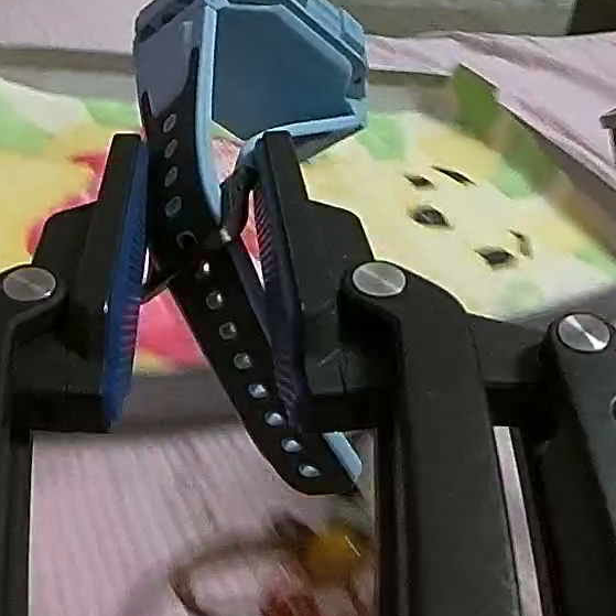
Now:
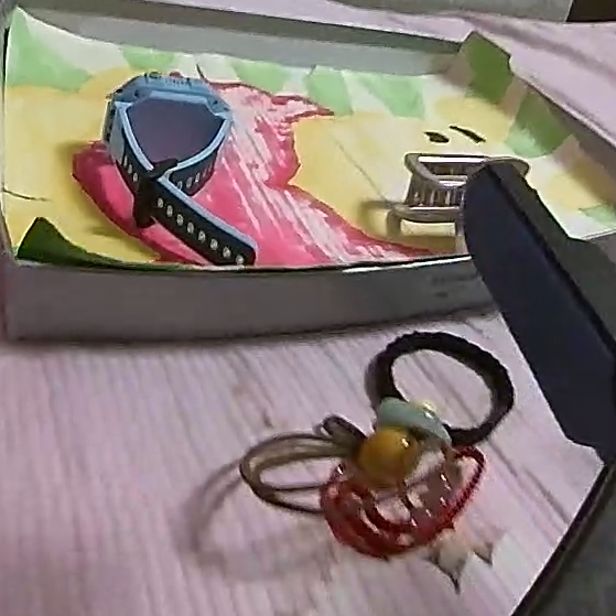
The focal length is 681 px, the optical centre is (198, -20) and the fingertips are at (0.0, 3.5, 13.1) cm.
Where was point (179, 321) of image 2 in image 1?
[120, 408]
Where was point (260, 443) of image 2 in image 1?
[201, 543]
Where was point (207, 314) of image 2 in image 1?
[149, 400]
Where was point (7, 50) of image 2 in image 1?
out of view
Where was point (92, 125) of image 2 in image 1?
[53, 189]
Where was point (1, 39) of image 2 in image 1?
out of view
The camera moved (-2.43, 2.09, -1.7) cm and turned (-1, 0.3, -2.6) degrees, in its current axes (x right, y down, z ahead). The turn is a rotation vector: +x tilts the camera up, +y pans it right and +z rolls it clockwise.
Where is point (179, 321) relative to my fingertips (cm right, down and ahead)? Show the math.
Same point in image 1: (120, 408)
Lens distortion: too large to triangulate
Estimated depth ≈ 19.6 cm
Right of the camera ≈ -0.6 cm
Down from the camera ≈ 10.7 cm
From the fingertips = (right, down, depth) - fingertips = (-0.6, 10.7, 19.6) - (0.0, 3.5, 13.1) = (-0.6, 7.2, 6.5) cm
Between the fingers? no
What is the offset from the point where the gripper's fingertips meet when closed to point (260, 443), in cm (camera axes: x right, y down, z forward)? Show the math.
Same point in image 1: (201, 543)
Lens distortion: too large to triangulate
Estimated depth ≈ 16.0 cm
Right of the camera ≈ 1.8 cm
Down from the camera ≈ 13.1 cm
From the fingertips = (right, down, depth) - fingertips = (1.8, 13.1, 16.0) - (0.0, 3.5, 13.1) = (1.8, 9.6, 2.9) cm
Between the fingers? no
